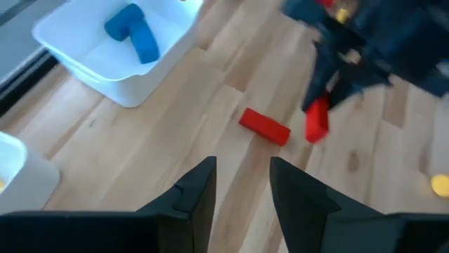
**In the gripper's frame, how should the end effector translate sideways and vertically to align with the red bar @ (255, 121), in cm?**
The sideways and vertical offset from the gripper's axis to the red bar @ (255, 121) is 3.1 cm to the right and 5.0 cm down.

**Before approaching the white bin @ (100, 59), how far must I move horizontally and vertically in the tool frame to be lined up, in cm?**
Go 21.0 cm to the left and 3.6 cm up.

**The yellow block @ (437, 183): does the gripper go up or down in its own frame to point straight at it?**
Shift down.

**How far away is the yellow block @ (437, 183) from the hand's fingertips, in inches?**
Close to 14.7 in.

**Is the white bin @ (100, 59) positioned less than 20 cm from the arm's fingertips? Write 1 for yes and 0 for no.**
0

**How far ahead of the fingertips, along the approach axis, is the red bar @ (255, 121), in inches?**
Around 8.7 in to go.

